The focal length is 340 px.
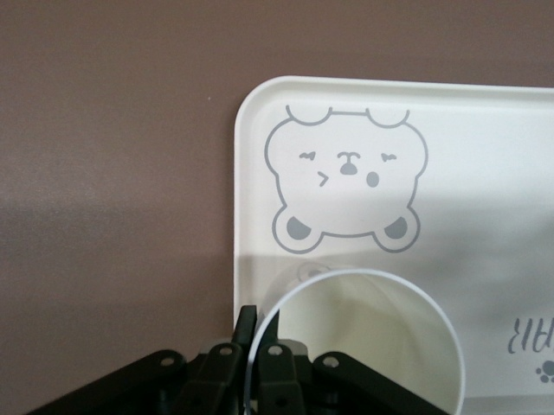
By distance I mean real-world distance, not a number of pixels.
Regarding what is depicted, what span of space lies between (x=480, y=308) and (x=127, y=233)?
0.229m

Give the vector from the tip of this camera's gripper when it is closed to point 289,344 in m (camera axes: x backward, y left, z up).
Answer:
(0.034, -0.014, 0.010)

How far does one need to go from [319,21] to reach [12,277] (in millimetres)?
240

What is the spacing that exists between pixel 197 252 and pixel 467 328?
0.594 ft

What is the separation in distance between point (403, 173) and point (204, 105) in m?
0.131

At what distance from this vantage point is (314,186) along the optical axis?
207mm

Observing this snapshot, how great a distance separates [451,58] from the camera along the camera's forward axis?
0.217m

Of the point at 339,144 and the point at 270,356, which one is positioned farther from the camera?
the point at 339,144

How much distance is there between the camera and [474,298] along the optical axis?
21.8 cm

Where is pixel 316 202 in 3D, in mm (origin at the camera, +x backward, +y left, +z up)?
(-207, -23, 5)

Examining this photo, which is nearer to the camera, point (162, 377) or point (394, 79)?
point (162, 377)

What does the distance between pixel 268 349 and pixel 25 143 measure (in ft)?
0.606

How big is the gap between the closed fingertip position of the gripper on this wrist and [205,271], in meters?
0.059

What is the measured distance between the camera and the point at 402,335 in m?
0.168

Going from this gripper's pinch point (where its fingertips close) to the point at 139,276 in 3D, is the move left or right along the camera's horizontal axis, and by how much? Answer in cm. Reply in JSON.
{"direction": "left", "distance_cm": 7.4}

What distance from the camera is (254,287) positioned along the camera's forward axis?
204mm

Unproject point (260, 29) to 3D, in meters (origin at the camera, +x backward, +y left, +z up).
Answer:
(-0.206, 0.012, 0.112)

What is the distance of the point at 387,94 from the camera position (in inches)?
8.20

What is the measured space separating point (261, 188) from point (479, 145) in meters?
0.144

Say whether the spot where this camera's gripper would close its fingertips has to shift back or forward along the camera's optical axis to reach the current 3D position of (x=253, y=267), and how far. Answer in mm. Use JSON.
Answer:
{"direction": "forward", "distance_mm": 39}

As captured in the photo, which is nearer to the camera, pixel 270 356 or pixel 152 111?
pixel 270 356

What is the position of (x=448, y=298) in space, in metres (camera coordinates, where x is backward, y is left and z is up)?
(-0.216, -0.110, -0.057)

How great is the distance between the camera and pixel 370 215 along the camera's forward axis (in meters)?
0.210

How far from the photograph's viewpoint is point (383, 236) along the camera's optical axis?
211 mm

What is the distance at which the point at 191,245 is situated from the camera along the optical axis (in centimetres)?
20.3
